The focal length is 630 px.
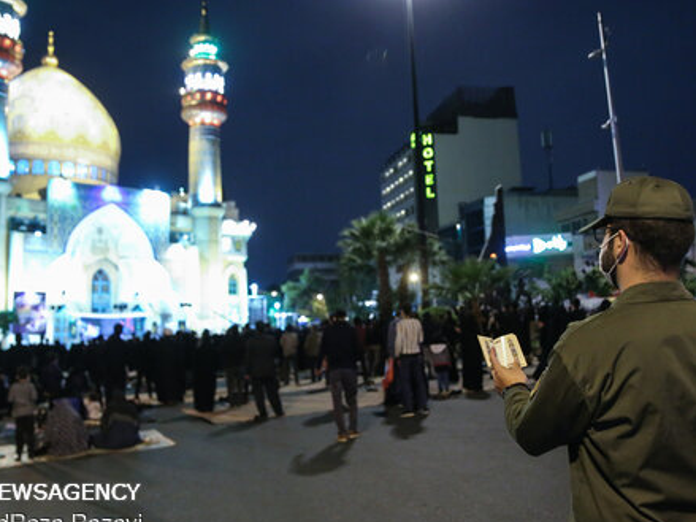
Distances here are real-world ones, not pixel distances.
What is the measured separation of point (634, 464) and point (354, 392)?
7681mm

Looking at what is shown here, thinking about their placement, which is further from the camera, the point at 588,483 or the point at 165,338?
the point at 165,338

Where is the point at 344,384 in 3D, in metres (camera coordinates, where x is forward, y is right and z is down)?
(9.23, -0.05, 1.80)

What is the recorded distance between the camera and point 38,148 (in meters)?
46.2

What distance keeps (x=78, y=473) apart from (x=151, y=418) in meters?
5.20

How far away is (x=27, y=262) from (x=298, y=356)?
26256mm

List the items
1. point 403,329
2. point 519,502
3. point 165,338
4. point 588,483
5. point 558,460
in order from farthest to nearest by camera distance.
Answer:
point 165,338
point 403,329
point 558,460
point 519,502
point 588,483

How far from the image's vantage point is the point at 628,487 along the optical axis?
1660 millimetres

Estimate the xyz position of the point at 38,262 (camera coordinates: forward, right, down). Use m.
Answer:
(39.18, -19.52, 0.10)

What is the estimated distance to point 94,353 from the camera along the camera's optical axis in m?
15.4

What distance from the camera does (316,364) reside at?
1971cm

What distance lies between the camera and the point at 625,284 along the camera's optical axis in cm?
190

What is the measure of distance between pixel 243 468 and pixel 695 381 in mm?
6491

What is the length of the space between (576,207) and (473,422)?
4905cm

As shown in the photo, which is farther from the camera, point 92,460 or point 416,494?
point 92,460

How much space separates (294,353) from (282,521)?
1377cm

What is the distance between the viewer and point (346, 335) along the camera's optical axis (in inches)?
379

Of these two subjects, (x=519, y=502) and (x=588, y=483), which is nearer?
(x=588, y=483)

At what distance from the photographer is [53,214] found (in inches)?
1589

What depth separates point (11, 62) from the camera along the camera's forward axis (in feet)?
130

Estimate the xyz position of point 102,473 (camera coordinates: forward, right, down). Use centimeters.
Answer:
(766, -299, 258)

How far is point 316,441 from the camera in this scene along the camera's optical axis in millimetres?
8900

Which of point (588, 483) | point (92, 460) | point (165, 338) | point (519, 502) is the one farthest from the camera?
point (165, 338)
